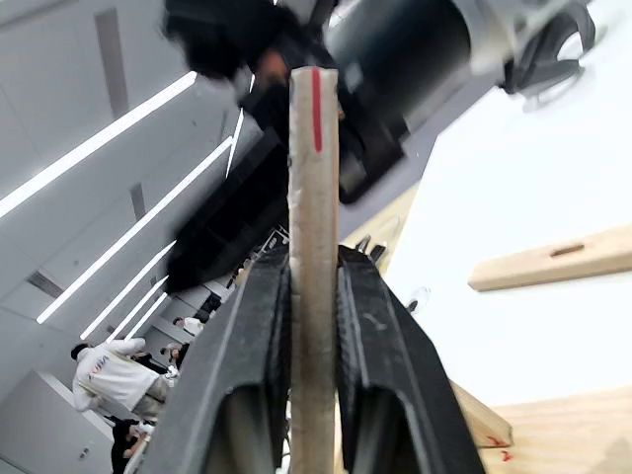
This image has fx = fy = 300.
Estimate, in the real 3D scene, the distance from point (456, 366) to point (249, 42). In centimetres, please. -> Roughly 37 cm
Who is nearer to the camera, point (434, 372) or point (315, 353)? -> Point (434, 372)
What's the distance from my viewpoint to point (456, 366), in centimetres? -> Roughly 34 cm
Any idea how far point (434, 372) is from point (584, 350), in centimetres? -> Roughly 28 cm
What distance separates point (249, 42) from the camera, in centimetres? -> Roughly 14 cm
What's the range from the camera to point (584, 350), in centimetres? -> Roughly 24 cm
